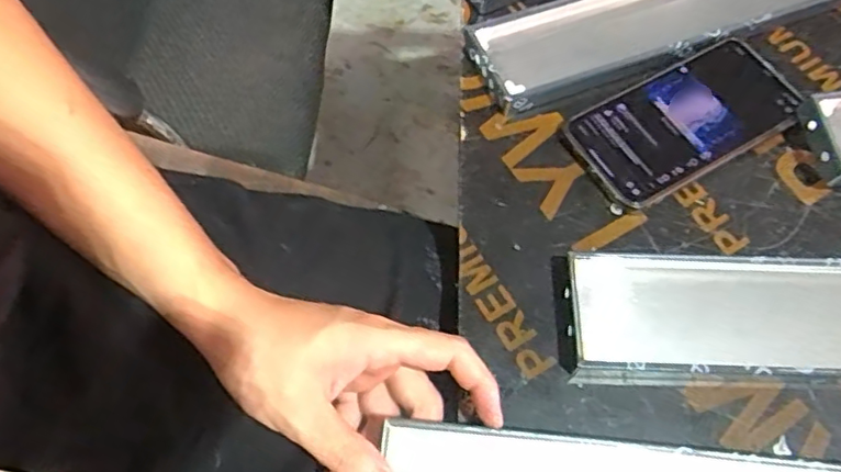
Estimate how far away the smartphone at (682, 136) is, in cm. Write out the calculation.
Edges: (589, 172), (778, 73)
Real span parallel to the image plane: about 14.4 cm
Span in the image = sqrt((778 - 589)^2 + (172 - 73)^2) = 213 px
Focal length: about 650 px
Depth = focal length * real span / span in the image = 650 * 14.4 / 213 = 43.9 cm
